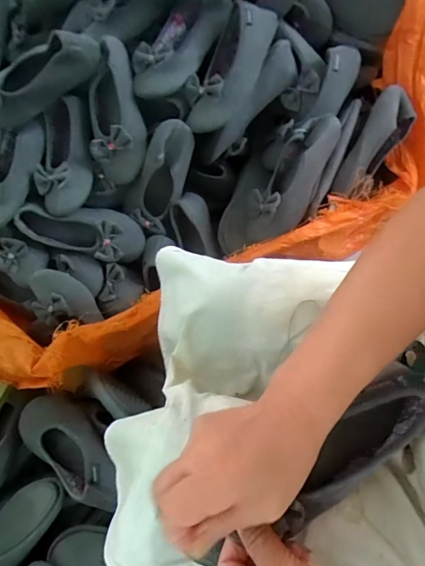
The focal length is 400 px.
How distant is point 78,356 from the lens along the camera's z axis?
2.147ft

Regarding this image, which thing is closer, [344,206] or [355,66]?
[344,206]

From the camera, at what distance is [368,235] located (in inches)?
27.47

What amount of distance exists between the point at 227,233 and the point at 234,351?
31.6 centimetres

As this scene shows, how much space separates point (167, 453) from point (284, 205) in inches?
17.41

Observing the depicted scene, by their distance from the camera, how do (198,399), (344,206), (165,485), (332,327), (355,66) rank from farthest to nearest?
(355,66)
(344,206)
(198,399)
(332,327)
(165,485)

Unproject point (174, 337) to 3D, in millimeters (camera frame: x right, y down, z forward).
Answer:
(-47, 67, 493)

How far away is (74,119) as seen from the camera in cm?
72.2

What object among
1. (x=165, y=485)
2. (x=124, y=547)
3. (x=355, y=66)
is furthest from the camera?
(x=355, y=66)

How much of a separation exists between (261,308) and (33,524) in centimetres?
49.2

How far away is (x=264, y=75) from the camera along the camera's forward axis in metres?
0.727

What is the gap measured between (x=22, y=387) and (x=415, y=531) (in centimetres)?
59.0

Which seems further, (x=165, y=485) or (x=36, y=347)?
(x=36, y=347)

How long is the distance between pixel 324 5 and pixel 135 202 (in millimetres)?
513

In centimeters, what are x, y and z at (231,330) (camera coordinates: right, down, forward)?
(2.0, 5.1, 42.8)

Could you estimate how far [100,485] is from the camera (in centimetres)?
59.5

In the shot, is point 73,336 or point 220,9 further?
point 220,9

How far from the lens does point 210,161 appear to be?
0.769 m

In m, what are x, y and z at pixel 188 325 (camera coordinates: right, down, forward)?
(-0.026, 0.047, 0.439)

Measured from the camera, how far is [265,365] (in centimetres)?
43.6

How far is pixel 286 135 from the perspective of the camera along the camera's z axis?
72.5 centimetres

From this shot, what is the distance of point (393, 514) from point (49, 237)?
0.704 metres

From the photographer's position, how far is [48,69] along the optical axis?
0.695 metres
